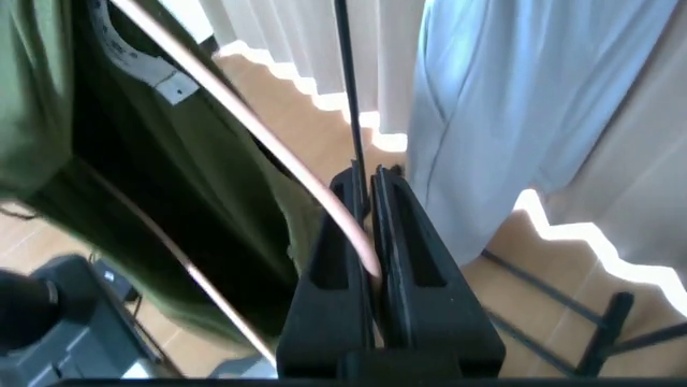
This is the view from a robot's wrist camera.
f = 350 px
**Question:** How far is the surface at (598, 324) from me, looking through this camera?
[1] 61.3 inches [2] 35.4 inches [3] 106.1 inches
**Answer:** [2]

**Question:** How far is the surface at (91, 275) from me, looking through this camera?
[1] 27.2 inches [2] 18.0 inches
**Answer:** [2]

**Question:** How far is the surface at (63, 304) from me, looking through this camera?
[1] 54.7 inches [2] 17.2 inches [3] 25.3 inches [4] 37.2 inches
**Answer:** [2]

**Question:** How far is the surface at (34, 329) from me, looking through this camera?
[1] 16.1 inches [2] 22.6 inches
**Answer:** [1]

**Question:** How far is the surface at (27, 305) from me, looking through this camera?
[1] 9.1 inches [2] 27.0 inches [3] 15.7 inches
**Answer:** [3]

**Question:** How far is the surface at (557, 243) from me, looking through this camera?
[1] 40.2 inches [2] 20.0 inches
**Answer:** [1]

